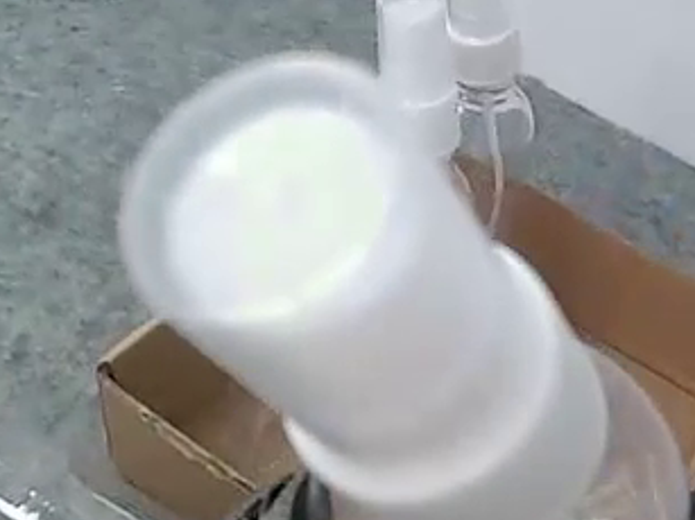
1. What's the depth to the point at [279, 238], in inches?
3 inches
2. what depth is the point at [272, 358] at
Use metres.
0.08 metres
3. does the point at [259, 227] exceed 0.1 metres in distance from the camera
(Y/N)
N
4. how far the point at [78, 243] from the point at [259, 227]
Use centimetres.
35 centimetres
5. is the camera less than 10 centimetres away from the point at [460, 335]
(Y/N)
Y
